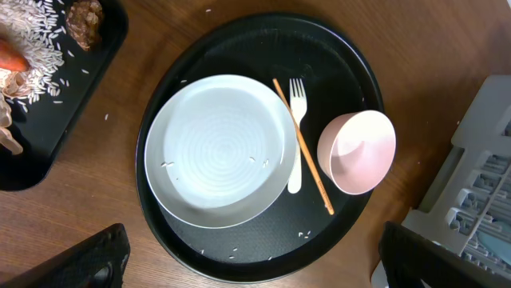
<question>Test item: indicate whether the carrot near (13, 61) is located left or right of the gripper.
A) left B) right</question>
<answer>A) left</answer>
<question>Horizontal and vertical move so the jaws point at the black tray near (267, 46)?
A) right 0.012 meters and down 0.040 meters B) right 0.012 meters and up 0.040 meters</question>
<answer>B) right 0.012 meters and up 0.040 meters</answer>
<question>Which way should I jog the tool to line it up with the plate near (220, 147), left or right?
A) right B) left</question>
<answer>B) left</answer>
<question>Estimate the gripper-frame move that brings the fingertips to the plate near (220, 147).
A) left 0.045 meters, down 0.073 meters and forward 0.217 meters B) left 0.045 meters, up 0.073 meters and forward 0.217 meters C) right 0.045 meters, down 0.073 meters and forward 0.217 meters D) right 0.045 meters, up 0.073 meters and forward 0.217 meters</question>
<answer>A) left 0.045 meters, down 0.073 meters and forward 0.217 meters</answer>
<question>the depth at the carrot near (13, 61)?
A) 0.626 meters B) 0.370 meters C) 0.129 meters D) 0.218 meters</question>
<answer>D) 0.218 meters</answer>
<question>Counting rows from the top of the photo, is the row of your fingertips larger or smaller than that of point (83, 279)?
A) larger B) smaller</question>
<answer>B) smaller</answer>
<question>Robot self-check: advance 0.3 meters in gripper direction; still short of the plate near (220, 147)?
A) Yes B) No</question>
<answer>B) No</answer>
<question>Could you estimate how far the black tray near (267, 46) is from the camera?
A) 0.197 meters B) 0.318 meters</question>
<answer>B) 0.318 meters</answer>
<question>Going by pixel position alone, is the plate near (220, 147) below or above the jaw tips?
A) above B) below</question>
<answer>A) above</answer>
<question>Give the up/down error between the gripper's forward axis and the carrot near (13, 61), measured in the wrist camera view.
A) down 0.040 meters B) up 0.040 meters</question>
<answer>B) up 0.040 meters</answer>
